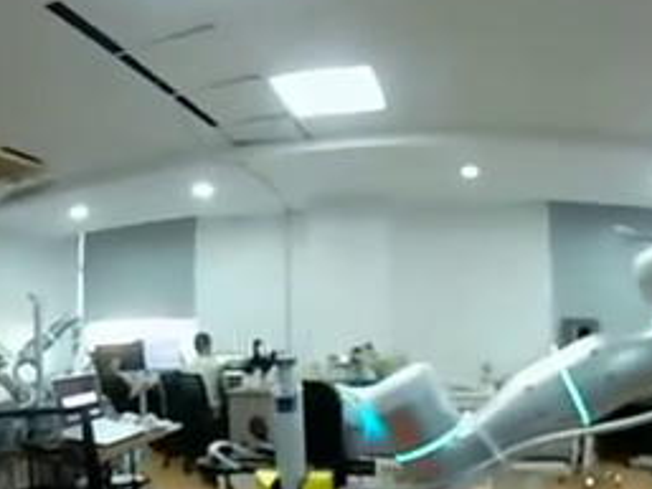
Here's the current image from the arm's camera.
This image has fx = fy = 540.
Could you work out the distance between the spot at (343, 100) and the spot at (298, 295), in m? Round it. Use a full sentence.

The real-world distance between the spot at (343, 100) and the spot at (298, 295) is approximately 2.59 m.

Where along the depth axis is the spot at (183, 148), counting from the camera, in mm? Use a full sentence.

The distance between the lens and the spot at (183, 148) is 4103 mm.

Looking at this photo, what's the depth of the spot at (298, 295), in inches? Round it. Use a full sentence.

The camera sees the spot at (298, 295) at a depth of 214 in.

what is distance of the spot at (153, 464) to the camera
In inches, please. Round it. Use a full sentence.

Measured from the camera, the spot at (153, 464) is 170 in away.

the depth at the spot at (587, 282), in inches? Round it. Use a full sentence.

Seen from the camera, the spot at (587, 282) lies at a depth of 197 in.

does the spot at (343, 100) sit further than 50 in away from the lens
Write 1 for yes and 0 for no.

1

